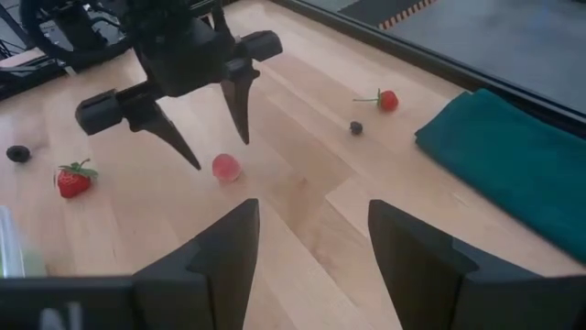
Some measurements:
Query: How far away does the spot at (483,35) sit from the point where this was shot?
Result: Maybe 2058 mm.
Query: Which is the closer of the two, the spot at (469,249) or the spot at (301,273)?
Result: That would be the spot at (469,249).
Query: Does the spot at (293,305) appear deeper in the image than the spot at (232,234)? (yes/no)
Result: Yes.
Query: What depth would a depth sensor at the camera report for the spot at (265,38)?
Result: Depth: 274 mm.
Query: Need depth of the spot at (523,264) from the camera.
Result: Roughly 233 mm.
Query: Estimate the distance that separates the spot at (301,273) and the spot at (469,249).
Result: ~203 mm
